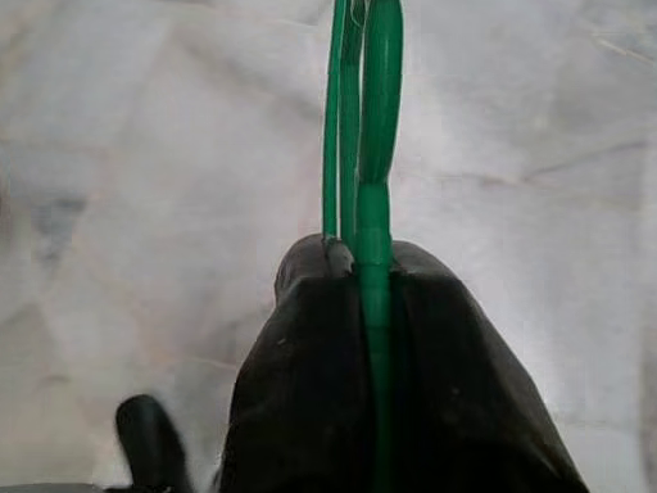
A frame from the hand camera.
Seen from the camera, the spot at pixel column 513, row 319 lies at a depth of sixty-two centimetres.
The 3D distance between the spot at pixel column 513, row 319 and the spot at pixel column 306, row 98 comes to thirty-seven centimetres.
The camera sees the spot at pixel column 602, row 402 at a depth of sixty-one centimetres.
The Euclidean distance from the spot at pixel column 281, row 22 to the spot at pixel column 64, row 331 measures forty-nine centimetres.
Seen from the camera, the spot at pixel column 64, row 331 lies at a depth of sixty-three centimetres.
